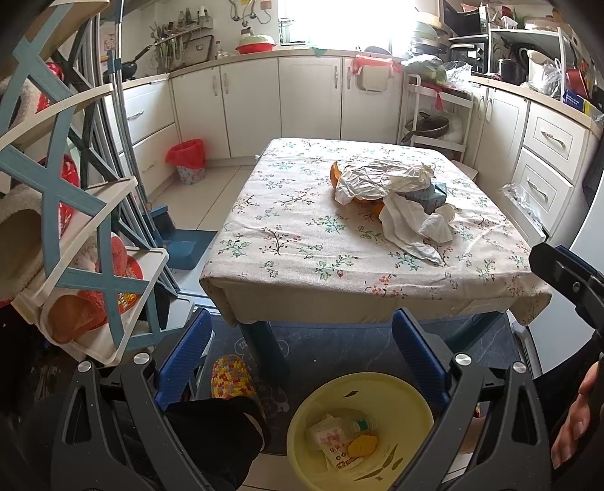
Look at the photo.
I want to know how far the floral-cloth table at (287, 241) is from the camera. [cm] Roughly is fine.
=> 28
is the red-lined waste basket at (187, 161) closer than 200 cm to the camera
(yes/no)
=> Yes.
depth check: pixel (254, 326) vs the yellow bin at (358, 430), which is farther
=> yellow bin at (358, 430)
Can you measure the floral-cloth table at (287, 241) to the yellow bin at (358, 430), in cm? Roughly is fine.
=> 46
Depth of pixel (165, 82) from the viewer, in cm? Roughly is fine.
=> 104
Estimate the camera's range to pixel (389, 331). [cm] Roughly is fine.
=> 62
